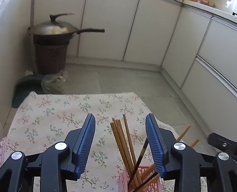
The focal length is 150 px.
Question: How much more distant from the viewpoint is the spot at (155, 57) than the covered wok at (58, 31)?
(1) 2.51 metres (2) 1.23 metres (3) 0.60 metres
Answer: (3)

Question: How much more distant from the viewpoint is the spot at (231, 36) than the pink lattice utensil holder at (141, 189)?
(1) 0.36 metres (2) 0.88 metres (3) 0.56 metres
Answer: (1)

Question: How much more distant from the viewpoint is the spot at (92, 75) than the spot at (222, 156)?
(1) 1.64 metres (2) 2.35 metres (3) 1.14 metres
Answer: (3)

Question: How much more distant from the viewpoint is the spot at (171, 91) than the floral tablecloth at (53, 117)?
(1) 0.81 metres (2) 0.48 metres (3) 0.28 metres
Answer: (1)

